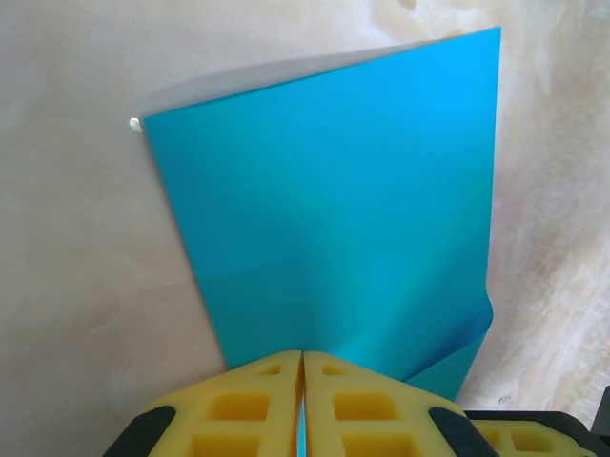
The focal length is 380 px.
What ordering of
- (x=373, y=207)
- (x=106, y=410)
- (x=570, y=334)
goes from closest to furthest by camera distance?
(x=106, y=410) < (x=373, y=207) < (x=570, y=334)

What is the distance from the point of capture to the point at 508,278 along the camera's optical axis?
145 mm

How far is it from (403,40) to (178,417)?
86 millimetres

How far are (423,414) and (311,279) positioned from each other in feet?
0.12

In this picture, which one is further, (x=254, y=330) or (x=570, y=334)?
(x=570, y=334)

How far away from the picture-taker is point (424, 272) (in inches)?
4.41

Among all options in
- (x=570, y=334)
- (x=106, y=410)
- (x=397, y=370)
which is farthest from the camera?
(x=570, y=334)

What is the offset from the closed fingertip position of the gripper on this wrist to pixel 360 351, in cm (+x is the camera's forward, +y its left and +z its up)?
(1.3, -1.7, 0.0)

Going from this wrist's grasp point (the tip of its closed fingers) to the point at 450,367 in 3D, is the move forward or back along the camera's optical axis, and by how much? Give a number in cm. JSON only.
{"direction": "forward", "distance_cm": 4.6}

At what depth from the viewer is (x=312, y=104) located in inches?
2.85

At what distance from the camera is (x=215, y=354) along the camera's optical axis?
7.9 cm

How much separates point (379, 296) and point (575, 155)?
10.7 cm

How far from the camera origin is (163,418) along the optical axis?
0.201ft

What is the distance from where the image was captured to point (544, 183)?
0.453 feet

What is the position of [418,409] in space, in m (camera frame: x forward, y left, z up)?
(0.064, -0.021, -0.031)

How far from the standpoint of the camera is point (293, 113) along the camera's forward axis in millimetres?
71

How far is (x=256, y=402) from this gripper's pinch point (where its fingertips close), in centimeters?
2.4

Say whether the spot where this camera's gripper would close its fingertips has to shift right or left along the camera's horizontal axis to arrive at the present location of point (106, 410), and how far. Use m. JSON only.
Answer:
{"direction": "left", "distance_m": 0.037}

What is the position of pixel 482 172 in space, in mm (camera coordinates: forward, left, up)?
(112, -55, 18)

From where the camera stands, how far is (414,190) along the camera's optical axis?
0.10 m

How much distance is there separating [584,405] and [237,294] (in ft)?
1.09

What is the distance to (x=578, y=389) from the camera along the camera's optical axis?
257mm

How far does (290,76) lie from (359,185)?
0.03 metres

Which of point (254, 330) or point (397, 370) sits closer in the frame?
point (254, 330)

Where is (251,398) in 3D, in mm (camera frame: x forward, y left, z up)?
(72, 9, -32)

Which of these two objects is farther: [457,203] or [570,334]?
[570,334]
